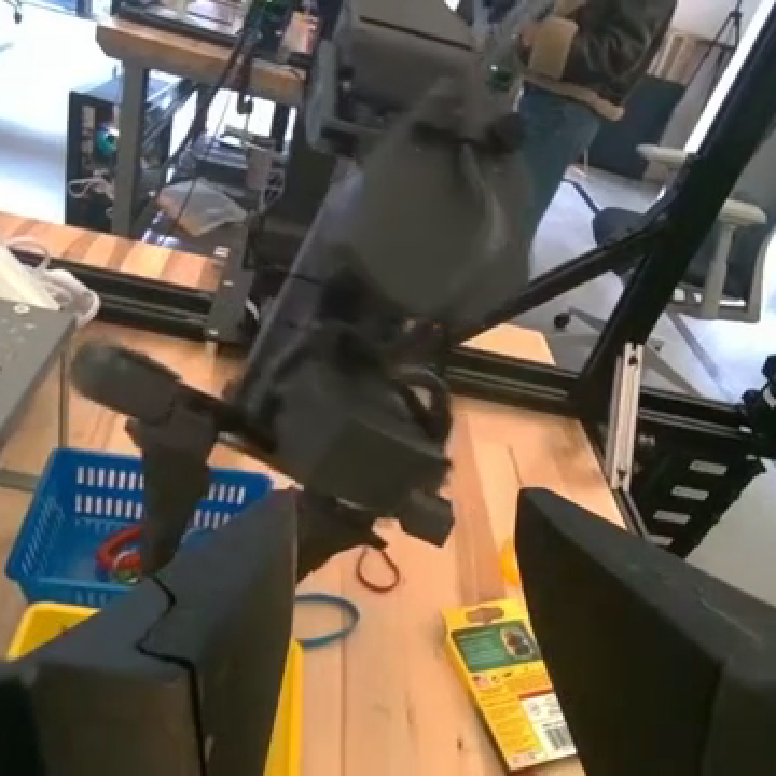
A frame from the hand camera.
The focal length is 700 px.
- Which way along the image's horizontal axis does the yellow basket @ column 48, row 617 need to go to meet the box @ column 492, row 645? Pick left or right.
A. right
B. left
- A
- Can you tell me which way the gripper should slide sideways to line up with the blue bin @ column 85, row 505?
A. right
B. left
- B
